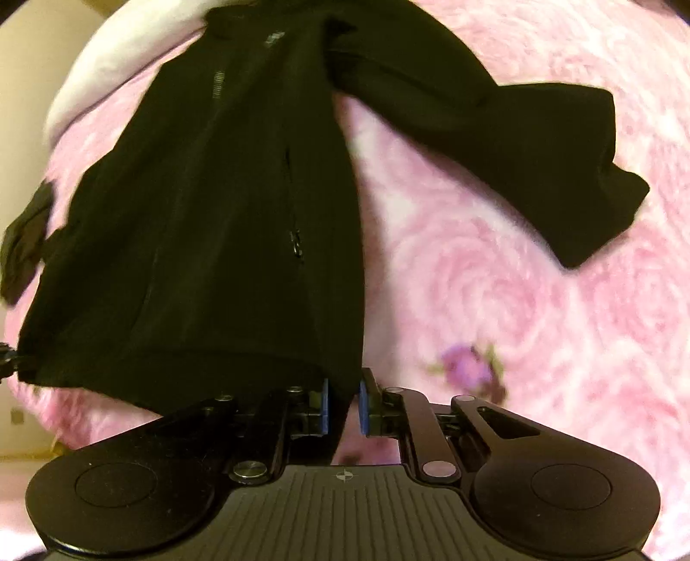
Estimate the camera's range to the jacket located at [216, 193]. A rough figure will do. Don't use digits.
Twenty-three centimetres
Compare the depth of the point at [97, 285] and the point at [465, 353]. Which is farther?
The point at [97, 285]
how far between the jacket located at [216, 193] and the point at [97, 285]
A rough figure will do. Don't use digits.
Sixteen centimetres
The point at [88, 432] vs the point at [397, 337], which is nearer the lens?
The point at [397, 337]
